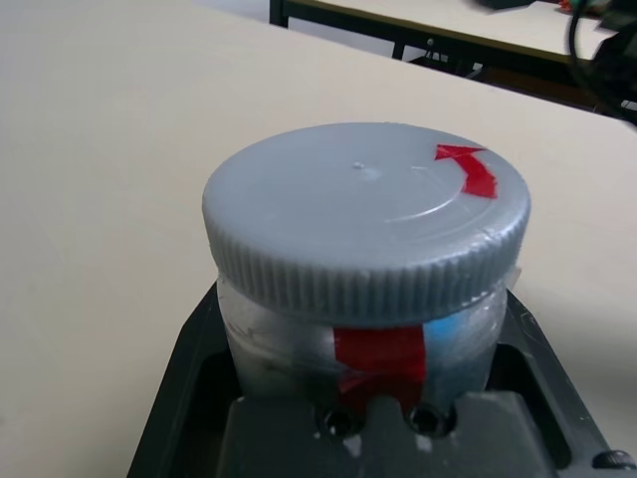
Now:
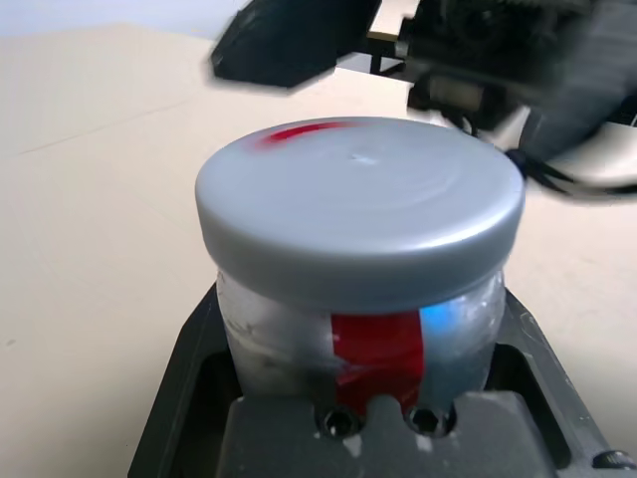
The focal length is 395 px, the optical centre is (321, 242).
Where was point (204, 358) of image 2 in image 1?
on the gripper
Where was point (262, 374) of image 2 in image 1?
on the gripper
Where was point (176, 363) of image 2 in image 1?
on the gripper
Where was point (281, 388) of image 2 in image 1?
on the gripper
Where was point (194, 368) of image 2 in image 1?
on the gripper
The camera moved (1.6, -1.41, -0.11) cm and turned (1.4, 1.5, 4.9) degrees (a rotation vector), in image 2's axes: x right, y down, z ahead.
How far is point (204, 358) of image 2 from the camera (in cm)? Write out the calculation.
Same point in image 1: it moves with the camera, so can't triangulate
Estimated depth ≈ 8.1 cm
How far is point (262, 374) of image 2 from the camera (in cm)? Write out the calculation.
Same point in image 1: it moves with the camera, so can't triangulate
Estimated depth ≈ 7.8 cm
